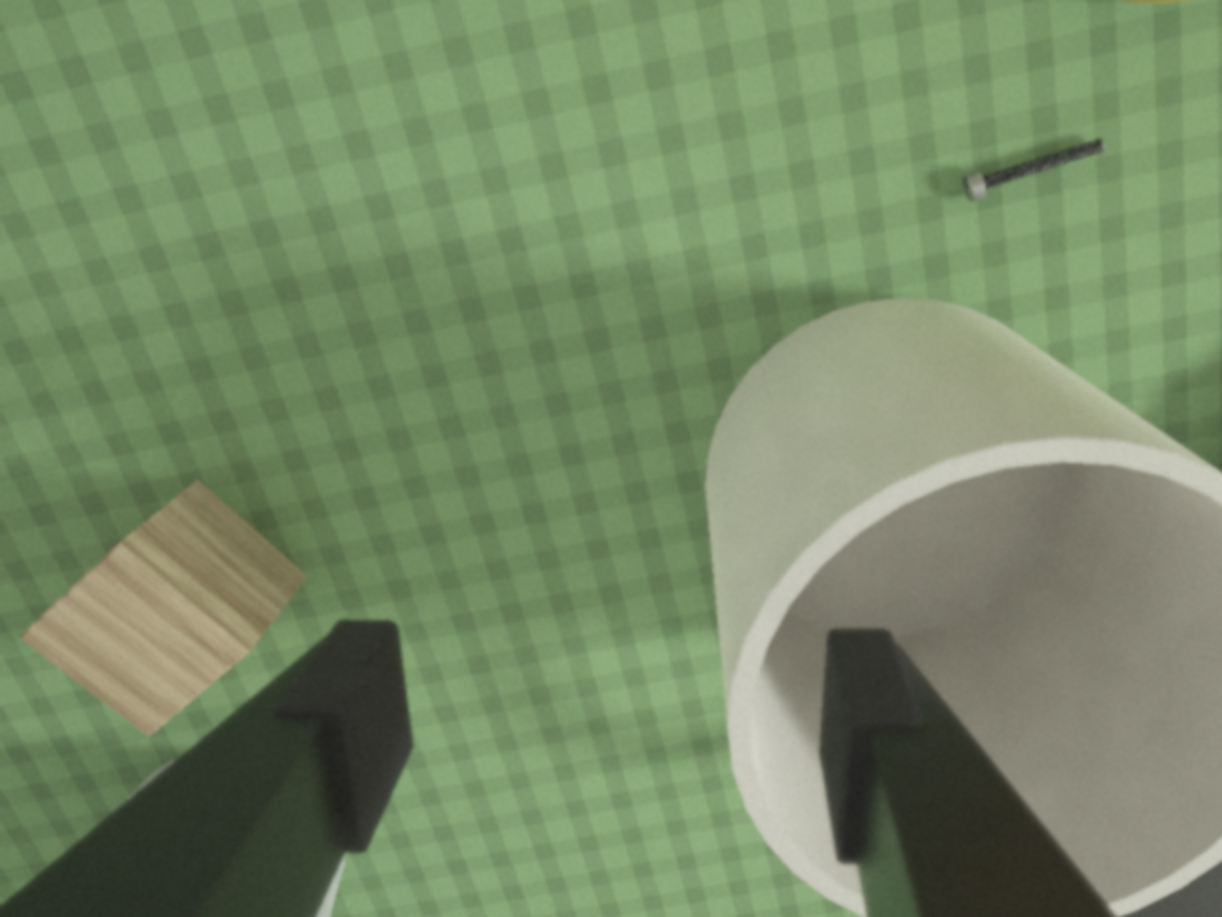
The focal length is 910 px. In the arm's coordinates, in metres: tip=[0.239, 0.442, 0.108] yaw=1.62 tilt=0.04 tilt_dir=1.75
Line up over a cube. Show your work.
Cube: pixel (167, 609)
Where the gripper would land: (640, 417)
Error right in the picture ≈ -0.090 m
Error up in the picture ≈ -0.029 m
Picture right, in the arm's axes = (cos(yaw), sin(yaw)) = (cos(1.62), sin(1.62)) = (-0.049, 0.999)
Picture up, in the arm's axes = (-sin(yaw), cos(yaw)) = (-0.999, -0.049)
Move = error right · picture right + error up · picture up = -0.090 · (-0.049, 0.999) + (-0.029) · (-0.999, -0.049) = (0.033, -0.088) m
Goal = tip + move = (0.239, 0.442) + (0.033, -0.088) = (0.272, 0.354) m
Length of the move = √(0.033² + (-0.088)²) = 0.094 m
Lined up to begin with (within 0.02 m)? 0.094 ≥ 0.02, so no
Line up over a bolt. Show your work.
Bolt: pixel (1025, 169)
Where the gripper would land: (640, 417)
Error right in the picture ≈ 0.074 m
Error up in the picture ≈ 0.050 m
Picture right, in the arm's axes = (cos(yaw), sin(yaw)) = (cos(1.62), sin(1.62)) = (-0.049, 0.999)
Picture up, in the arm's axes = (-sin(yaw), cos(yaw)) = (-0.999, -0.049)
Move = error right · picture right + error up · picture up = 0.074 · (-0.049, 0.999) + 0.050 · (-0.999, -0.049) = (-0.054, 0.071) m
Goal = tip + move = (0.239, 0.442) + (-0.054, 0.071) = (0.185, 0.513) m
Length of the move = √((-0.054)² + 0.071²) = 0.089 m
Lined up to begin with (within 0.02 m)? 0.089 ≥ 0.02, so no
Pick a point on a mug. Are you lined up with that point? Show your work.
Mug: pixel (1008, 593)
Where the gripper would land: (640, 417)
Error right in the picture ≈ 0.082 m
Error up in the picture ≈ -0.040 m
Picture right, in the arm's axes = (cos(yaw), sin(yaw)) = (cos(1.62), sin(1.62)) = (-0.049, 0.999)
Picture up, in the arm's axes = (-sin(yaw), cos(yaw)) = (-0.999, -0.049)
Move = error right · picture right + error up · picture up = 0.082 · (-0.049, 0.999) + (-0.040) · (-0.999, -0.049) = (0.036, 0.084) m
Goal = tip + move = (0.239, 0.442) + (0.036, 0.084) = (0.275, 0.526) m
Length of the move = √(0.036² + 0.084²) = 0.091 m
Lined up (within 0.02 m)? 0.091 ≥ 0.02, so no
